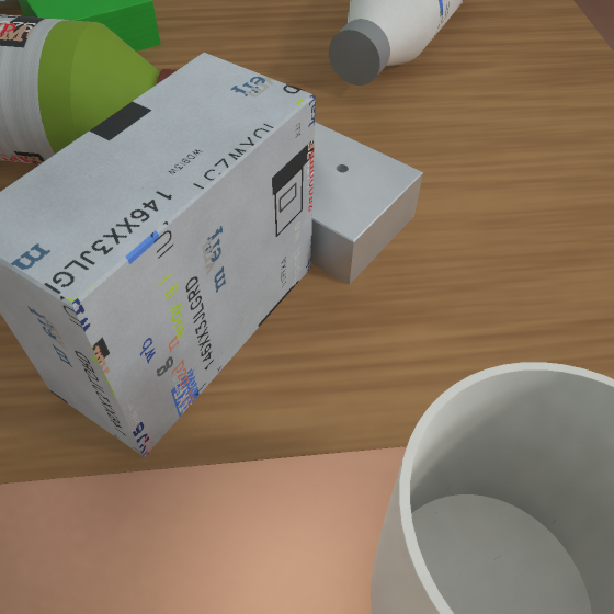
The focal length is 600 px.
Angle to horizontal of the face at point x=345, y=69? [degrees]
90
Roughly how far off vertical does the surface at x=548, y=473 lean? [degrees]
2
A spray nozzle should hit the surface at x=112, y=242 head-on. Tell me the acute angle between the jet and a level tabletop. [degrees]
90
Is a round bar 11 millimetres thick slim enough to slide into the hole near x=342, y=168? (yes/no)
No.
